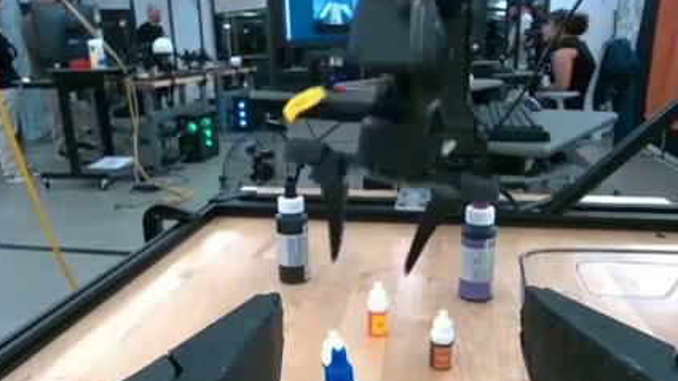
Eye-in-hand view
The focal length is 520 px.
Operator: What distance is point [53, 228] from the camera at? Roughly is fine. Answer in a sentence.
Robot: The scene depth at point [53, 228] is 309 cm.
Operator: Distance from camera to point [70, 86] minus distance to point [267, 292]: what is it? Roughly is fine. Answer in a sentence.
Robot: The depth offset of point [70, 86] relative to point [267, 292] is 308 cm.
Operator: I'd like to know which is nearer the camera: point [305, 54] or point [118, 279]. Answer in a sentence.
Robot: From the camera's viewpoint, the closer of point [305, 54] and point [118, 279] is point [118, 279].
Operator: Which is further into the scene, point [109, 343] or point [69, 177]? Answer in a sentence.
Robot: Out of point [109, 343] and point [69, 177], the one further from the camera is point [69, 177].
